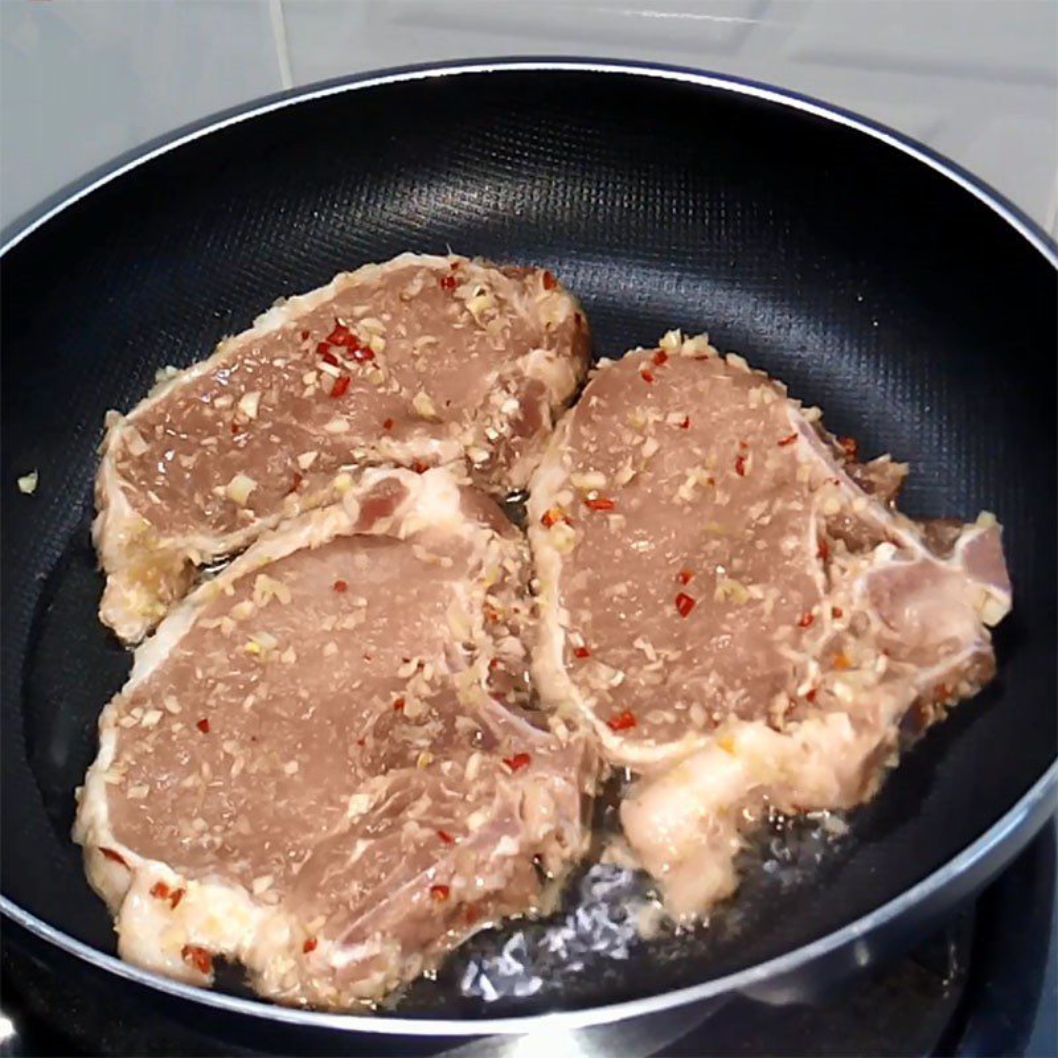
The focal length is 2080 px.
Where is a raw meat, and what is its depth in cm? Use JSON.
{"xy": [743, 606], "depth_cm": 52.9}
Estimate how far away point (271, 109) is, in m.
0.61
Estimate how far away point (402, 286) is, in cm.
59.4
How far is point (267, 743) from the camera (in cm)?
52.0
